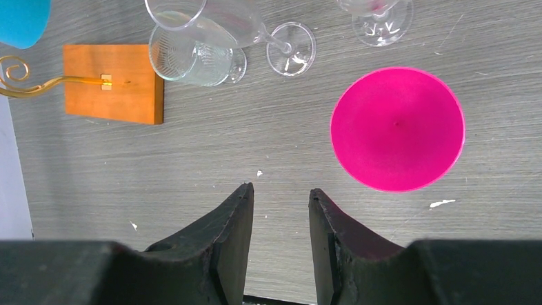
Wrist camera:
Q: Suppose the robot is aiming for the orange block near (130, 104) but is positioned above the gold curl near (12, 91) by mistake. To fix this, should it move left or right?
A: right
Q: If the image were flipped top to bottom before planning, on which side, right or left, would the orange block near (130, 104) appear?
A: left
